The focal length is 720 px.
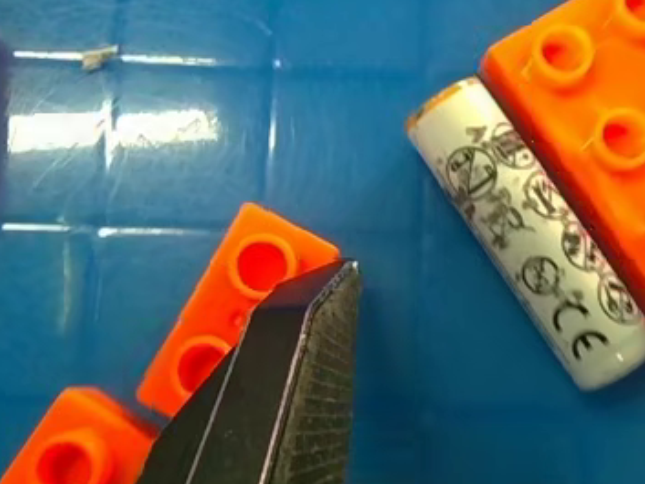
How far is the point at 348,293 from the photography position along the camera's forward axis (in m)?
0.102

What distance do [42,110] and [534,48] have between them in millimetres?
77

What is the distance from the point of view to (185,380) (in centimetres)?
10.0

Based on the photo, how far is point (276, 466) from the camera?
6.4 centimetres

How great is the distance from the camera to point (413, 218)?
113 mm

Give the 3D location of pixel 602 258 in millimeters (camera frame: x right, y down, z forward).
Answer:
(41, 2, 103)

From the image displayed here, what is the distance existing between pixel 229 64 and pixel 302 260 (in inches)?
1.44

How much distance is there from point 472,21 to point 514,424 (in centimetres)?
6.6

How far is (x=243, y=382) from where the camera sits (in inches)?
2.90

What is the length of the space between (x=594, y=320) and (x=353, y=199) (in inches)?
1.61

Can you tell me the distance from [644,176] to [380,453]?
0.058 m

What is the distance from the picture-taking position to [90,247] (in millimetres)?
113

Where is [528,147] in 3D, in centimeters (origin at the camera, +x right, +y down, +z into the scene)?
(3.3, -1.5, 11.1)

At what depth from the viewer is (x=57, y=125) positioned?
11.7 centimetres

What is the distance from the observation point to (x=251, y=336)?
0.267ft

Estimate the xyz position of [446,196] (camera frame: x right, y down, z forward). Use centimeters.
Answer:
(2.0, -0.7, 11.3)

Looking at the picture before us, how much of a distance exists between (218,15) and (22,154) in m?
0.038

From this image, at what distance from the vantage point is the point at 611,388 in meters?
0.108
